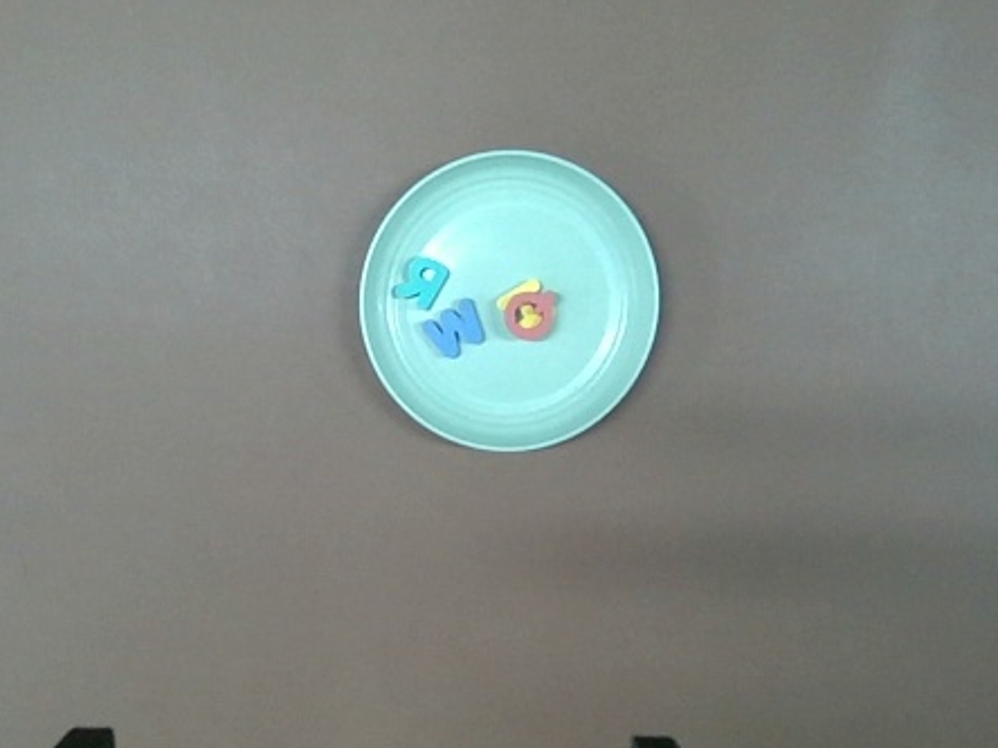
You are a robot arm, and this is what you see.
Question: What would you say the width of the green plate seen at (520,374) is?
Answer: The green plate seen at (520,374) is approximately 19.9 centimetres in width.

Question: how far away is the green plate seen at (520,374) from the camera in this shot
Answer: The distance between the lens and the green plate seen at (520,374) is 61.2 centimetres.

